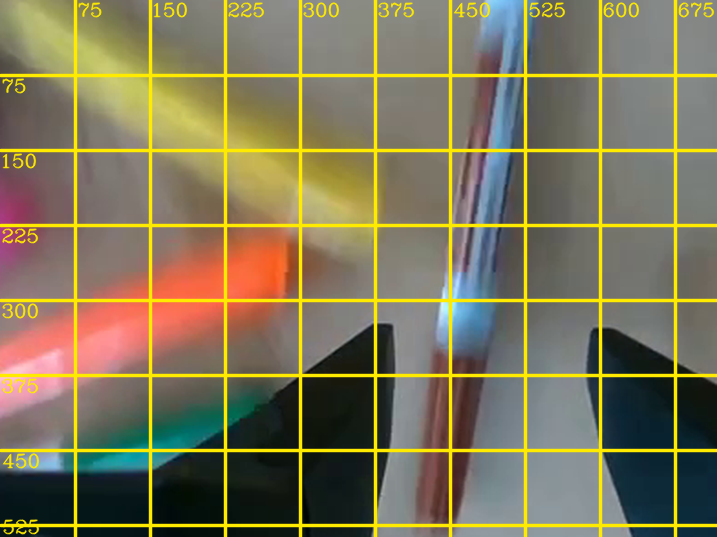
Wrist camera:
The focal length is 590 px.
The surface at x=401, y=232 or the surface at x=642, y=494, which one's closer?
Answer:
That would be the surface at x=642, y=494.
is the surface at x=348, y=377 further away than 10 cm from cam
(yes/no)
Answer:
No.
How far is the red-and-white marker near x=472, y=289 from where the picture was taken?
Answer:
The red-and-white marker near x=472, y=289 sits about 11.9 cm away.
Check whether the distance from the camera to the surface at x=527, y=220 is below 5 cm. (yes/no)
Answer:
No.
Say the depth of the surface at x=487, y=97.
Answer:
Roughly 11.0 cm from the viewpoint.
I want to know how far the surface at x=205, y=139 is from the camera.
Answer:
The depth is 11.5 cm.
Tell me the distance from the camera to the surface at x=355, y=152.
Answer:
Estimated at 11.9 cm.
